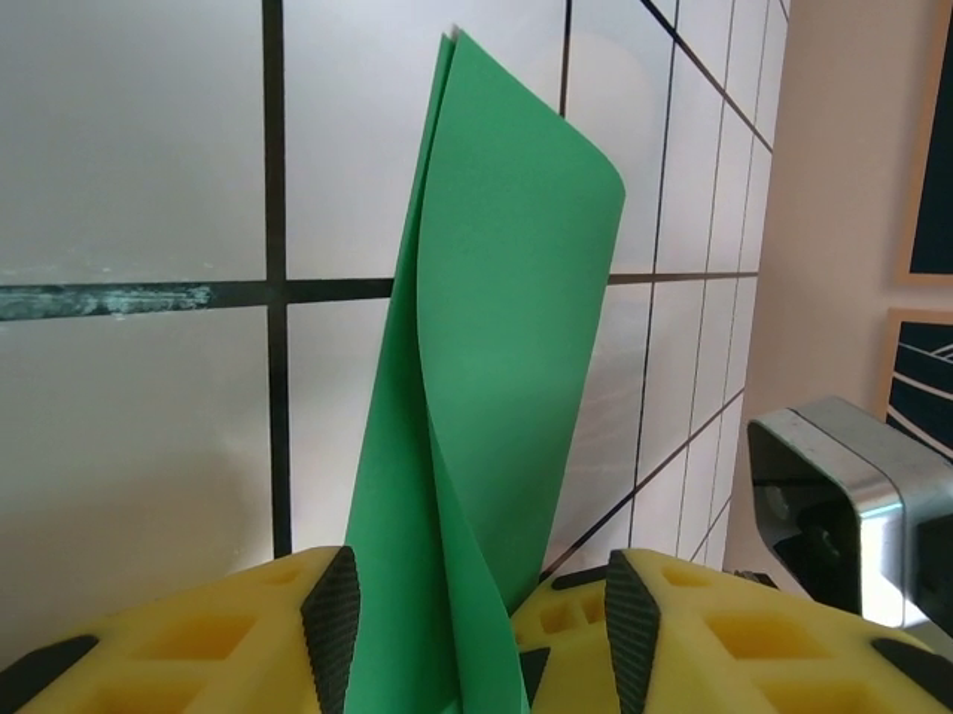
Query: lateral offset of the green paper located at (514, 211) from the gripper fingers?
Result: 0.9 centimeters to the right.
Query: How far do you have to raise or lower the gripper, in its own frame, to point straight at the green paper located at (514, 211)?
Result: 3.9 centimeters up.
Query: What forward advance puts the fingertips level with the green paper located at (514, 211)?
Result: 8.4 centimeters.
